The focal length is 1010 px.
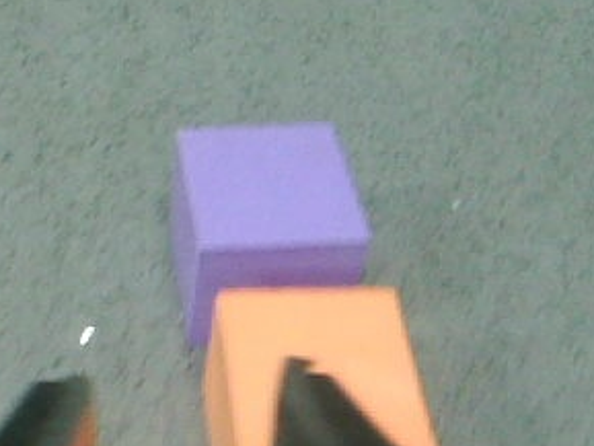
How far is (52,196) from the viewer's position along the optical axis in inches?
16.56

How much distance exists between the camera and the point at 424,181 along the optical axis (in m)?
0.46

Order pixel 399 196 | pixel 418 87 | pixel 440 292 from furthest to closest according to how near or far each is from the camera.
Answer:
pixel 418 87 → pixel 399 196 → pixel 440 292

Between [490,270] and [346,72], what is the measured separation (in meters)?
0.13

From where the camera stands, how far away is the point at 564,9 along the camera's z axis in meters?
0.57

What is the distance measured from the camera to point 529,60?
20.89 inches

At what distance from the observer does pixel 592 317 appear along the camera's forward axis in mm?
419

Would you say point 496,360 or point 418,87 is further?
point 418,87

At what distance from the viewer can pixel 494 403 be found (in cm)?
38.3

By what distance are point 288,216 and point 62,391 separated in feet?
0.81

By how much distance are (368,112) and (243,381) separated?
21.3 cm

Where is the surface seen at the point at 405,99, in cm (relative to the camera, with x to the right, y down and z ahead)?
(5.2, -6.0, 49.7)

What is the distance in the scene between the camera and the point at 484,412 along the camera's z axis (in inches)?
14.98

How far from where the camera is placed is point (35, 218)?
0.41m

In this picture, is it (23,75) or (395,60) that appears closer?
(23,75)

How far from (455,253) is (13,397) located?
191 millimetres

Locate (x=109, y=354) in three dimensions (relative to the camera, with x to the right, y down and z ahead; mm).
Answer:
(-70, 49, 372)

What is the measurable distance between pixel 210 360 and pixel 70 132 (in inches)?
6.09

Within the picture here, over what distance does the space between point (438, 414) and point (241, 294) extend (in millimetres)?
97

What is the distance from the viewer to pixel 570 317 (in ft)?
1.37

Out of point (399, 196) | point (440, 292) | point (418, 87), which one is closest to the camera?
point (440, 292)

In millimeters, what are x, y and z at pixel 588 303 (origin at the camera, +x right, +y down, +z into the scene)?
(116, 32, 424)
